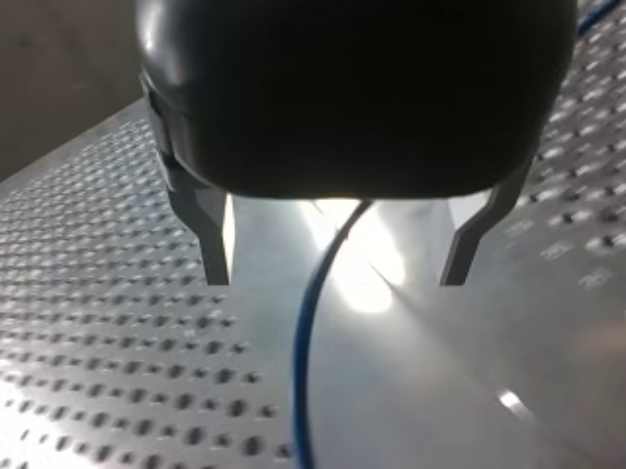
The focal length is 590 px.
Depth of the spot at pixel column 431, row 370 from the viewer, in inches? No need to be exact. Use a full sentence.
The distance between the lens and the spot at pixel column 431, row 370 is 8 inches.
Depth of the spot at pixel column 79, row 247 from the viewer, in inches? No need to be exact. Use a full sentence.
The distance between the lens and the spot at pixel column 79, row 247 is 15 inches.
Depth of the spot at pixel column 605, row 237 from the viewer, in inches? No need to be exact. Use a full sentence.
The distance between the lens and the spot at pixel column 605, row 237 is 9 inches.
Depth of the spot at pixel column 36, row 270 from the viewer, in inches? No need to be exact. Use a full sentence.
The distance between the lens and the spot at pixel column 36, row 270 is 16 inches.
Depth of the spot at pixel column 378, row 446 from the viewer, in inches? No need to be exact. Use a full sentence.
The distance between the lens and the spot at pixel column 378, row 446 is 7 inches.
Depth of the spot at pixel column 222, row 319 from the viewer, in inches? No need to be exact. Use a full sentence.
The distance between the lens and the spot at pixel column 222, row 319 is 11 inches.
